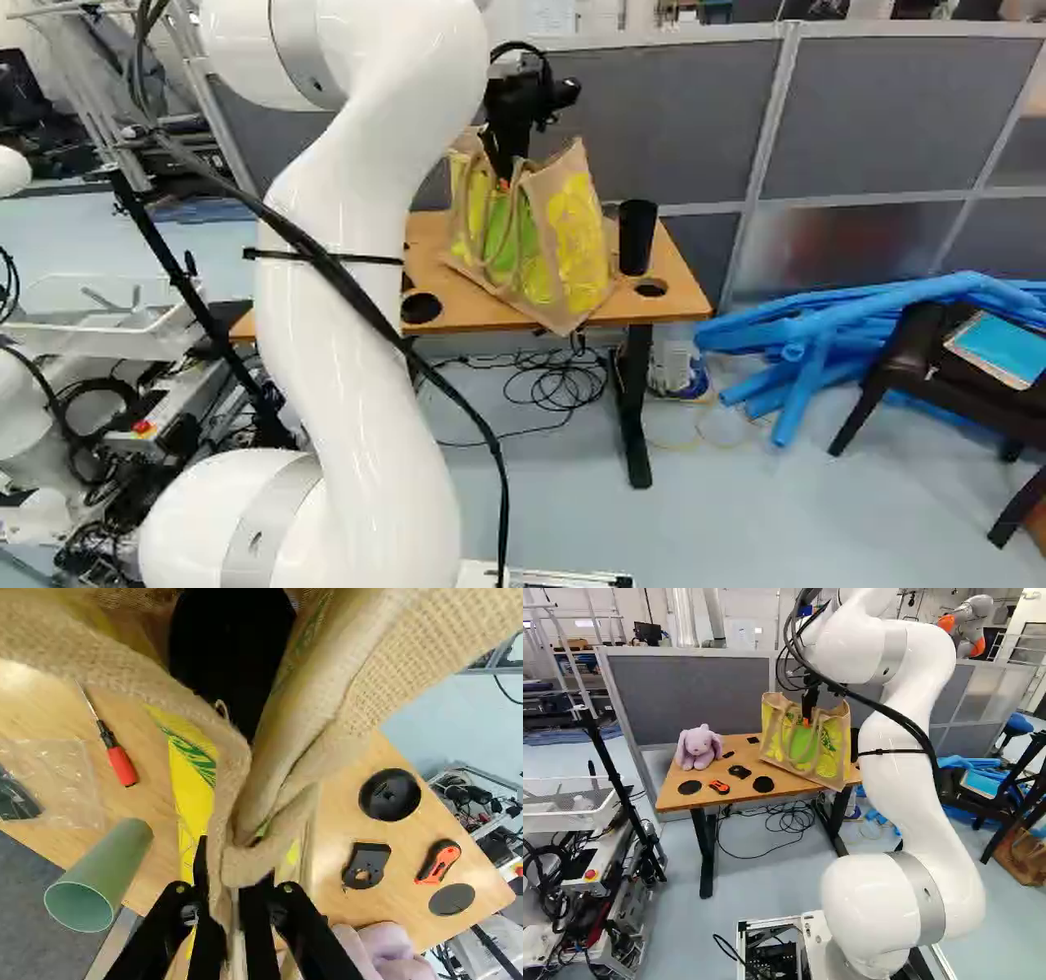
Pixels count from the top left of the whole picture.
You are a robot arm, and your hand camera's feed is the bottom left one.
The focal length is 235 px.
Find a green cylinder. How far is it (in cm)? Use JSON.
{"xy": [111, 867], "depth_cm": 32.6}
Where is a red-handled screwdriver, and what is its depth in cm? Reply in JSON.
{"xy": [121, 761], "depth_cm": 38.0}
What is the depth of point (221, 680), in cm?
31.5
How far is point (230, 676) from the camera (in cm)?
31.2
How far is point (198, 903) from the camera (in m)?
0.120
